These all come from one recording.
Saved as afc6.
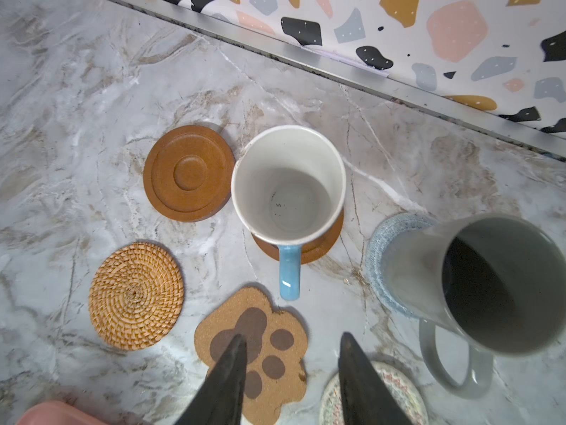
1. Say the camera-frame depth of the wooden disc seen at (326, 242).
259 millimetres
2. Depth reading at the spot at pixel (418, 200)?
267 millimetres
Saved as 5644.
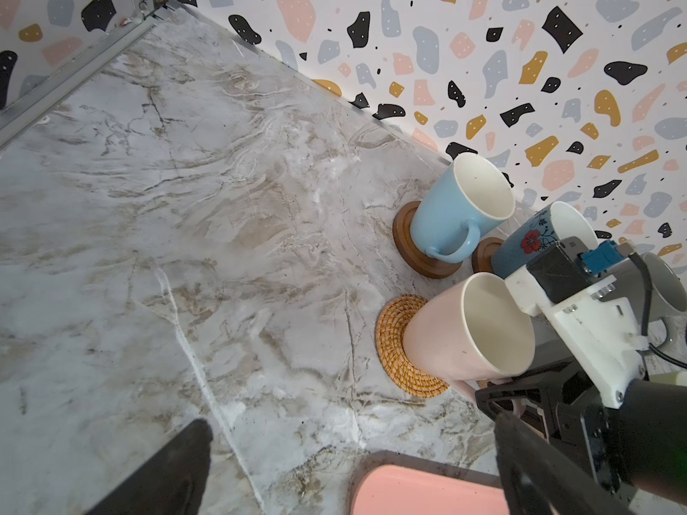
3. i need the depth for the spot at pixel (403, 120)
503 millimetres
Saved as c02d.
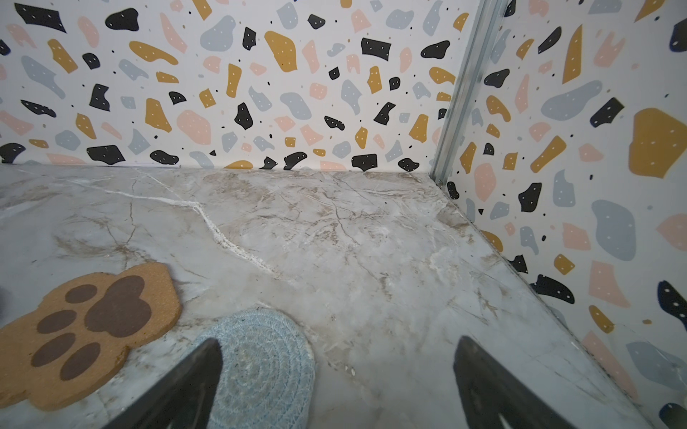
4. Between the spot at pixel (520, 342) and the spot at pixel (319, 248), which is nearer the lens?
the spot at pixel (520, 342)
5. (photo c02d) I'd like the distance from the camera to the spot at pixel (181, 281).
245 millimetres
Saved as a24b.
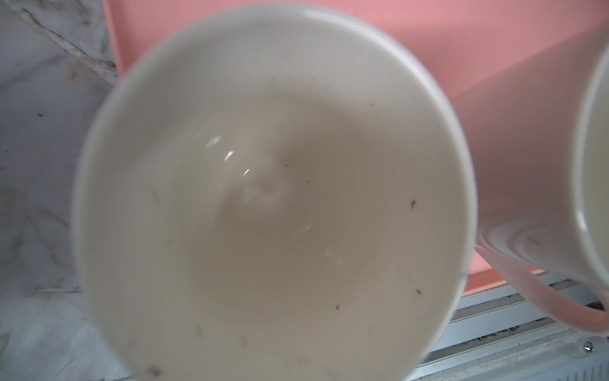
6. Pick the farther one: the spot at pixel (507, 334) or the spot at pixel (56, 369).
the spot at pixel (507, 334)
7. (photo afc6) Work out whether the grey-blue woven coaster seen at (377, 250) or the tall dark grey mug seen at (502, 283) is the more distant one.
the grey-blue woven coaster
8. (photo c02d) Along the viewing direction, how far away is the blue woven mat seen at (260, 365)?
188 millimetres
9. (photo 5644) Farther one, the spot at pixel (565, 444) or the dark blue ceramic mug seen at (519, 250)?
the dark blue ceramic mug seen at (519, 250)
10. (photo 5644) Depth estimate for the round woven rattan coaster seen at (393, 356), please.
298 millimetres
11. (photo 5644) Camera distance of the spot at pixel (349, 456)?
248 millimetres
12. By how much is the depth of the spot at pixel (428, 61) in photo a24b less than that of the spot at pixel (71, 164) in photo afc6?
157 millimetres
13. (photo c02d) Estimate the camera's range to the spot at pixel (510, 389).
68 millimetres
